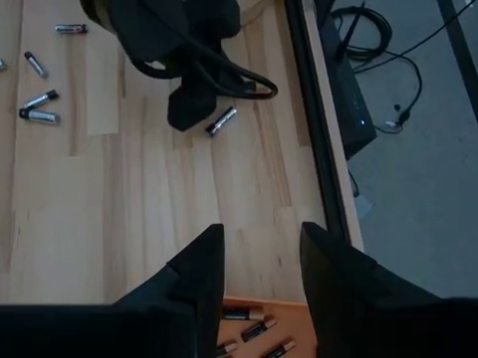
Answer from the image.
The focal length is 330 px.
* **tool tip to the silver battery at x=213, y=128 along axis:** 328 millimetres.
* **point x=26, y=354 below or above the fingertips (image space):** Below.
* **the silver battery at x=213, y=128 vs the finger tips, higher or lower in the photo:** Higher.
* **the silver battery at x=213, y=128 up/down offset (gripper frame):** Down by 32 millimetres.
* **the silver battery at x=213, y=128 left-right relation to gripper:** Left.
